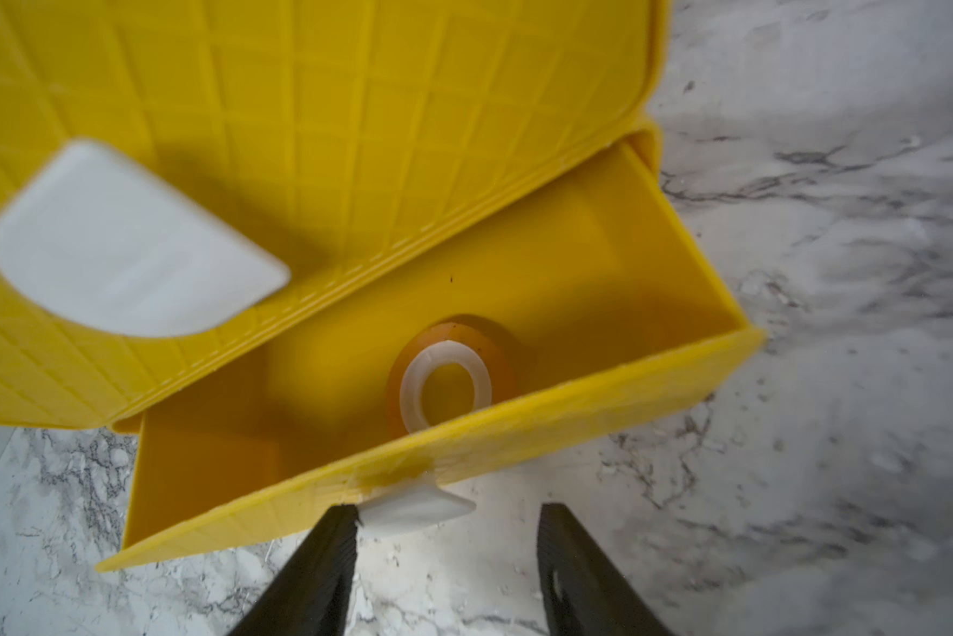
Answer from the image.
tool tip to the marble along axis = 0.8 centimetres.
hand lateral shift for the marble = Right: 9.2 centimetres.
